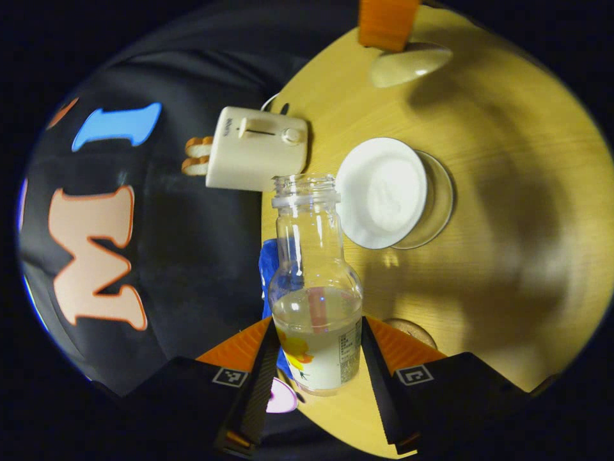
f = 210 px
Input: Based on this photo, what's the distance between pixel <319, 315> and pixel <212, 191>? (in centimetres) Answer in a sentence.
Output: It comes to 45.4 centimetres.
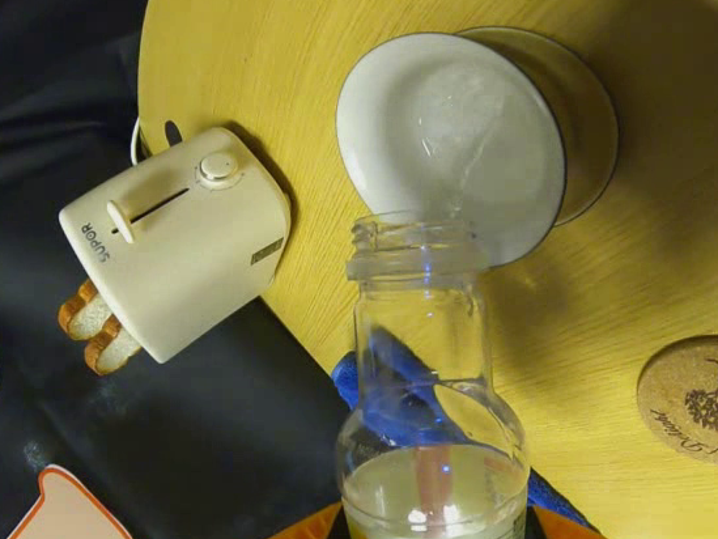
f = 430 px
Input: Based on this photo, what's the distance between pixel <687, 177> and pixel <471, 306>? (in centimetres) Answer in a sentence.
Output: It comes to 9.6 centimetres.
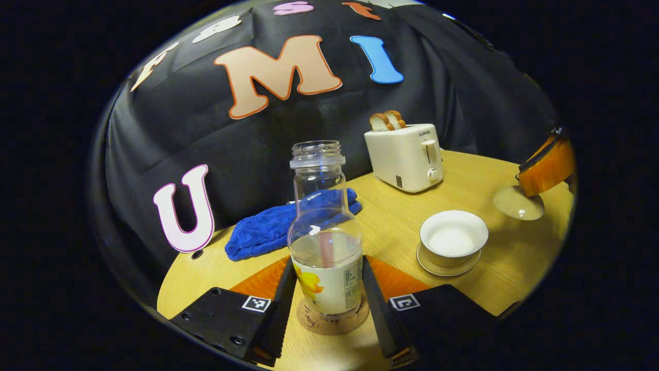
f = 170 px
Input: Based on this photo, what's the distance between the open teacup near <452, 238> and pixel <242, 159>? (in centimetres) Answer in a sentence.
Output: It comes to 50.6 centimetres.
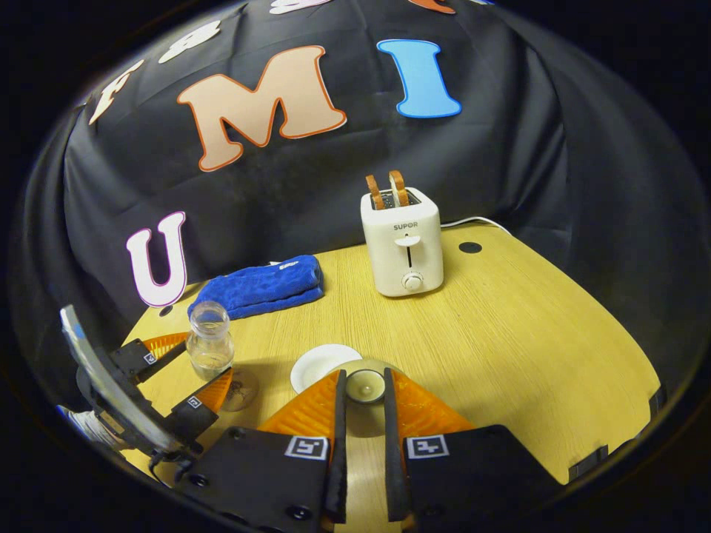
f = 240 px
Input: Based on this photo, what's the distance between the folded blue towel near <264, 287> and the cream-white toaster near <403, 248>? (in centimetres) Answer in a sentence.
Output: It comes to 31.8 centimetres.
